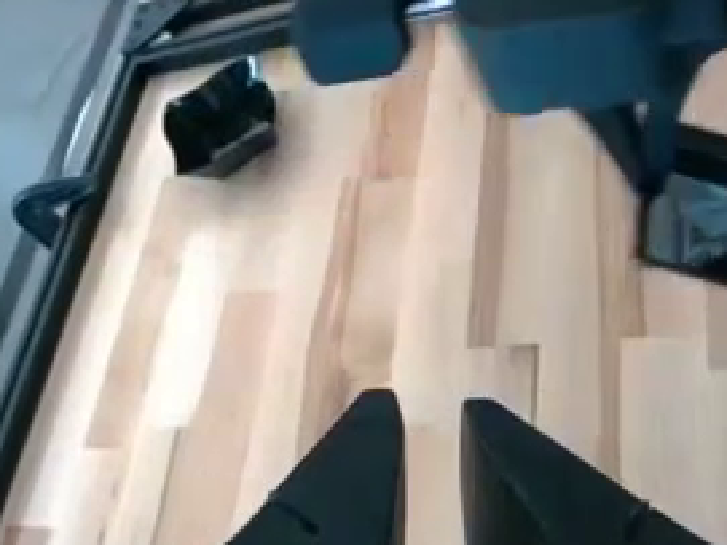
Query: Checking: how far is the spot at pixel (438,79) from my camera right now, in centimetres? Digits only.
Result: 61.7
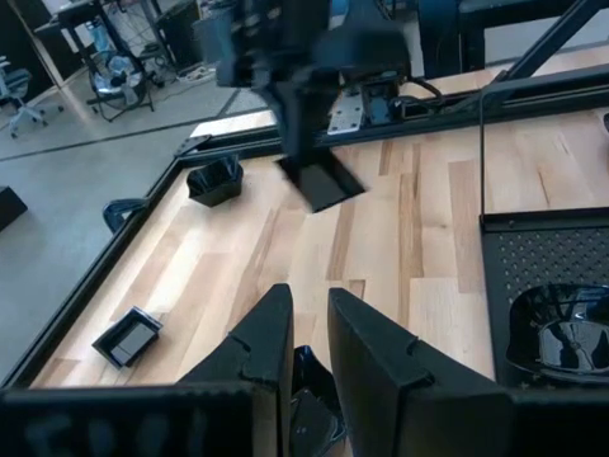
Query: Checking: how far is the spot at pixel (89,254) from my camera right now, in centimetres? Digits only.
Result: 221.7
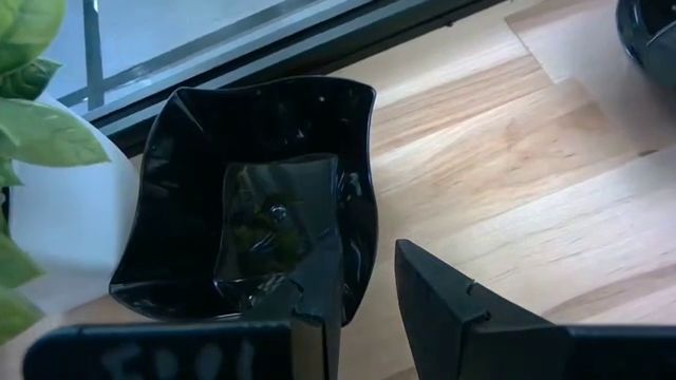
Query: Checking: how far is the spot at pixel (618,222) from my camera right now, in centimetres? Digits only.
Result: 12.3
